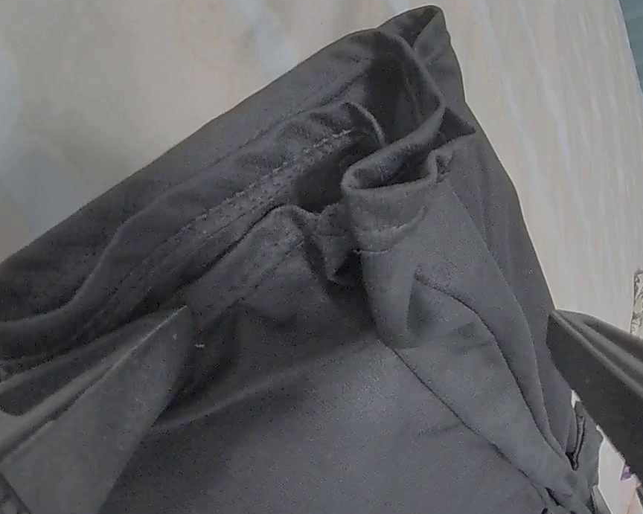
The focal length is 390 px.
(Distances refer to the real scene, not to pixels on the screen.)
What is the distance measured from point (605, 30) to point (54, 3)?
77.1cm

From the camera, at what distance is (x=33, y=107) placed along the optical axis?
0.070 meters

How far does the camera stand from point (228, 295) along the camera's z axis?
108 mm

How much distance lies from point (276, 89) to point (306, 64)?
0.016 m

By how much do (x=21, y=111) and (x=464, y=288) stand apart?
6.18 inches

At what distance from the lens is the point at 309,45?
0.116 metres

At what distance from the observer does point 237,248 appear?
105mm

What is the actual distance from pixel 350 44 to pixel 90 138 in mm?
89

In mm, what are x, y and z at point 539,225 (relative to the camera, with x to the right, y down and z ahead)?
(156, -15, 255)

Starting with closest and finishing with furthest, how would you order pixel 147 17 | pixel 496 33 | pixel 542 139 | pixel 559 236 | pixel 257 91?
pixel 147 17 < pixel 257 91 < pixel 496 33 < pixel 542 139 < pixel 559 236

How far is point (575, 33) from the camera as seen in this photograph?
33.3 centimetres

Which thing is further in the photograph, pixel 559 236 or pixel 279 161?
pixel 559 236

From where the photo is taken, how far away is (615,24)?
1.941 feet

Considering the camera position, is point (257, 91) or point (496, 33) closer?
point (257, 91)

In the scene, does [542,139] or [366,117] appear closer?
[366,117]

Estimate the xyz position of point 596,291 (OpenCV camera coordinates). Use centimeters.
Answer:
(30.7, 5.8, 38.7)

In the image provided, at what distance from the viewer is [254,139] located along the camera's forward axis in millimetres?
104

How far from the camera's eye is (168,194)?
90 mm

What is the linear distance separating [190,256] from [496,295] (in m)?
0.132

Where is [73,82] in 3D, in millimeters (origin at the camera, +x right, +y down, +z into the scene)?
(-58, -35, 75)

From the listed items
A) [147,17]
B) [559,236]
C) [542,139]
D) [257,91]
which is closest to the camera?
[147,17]

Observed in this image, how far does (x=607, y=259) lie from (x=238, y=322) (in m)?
0.491

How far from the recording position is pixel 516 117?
222 mm
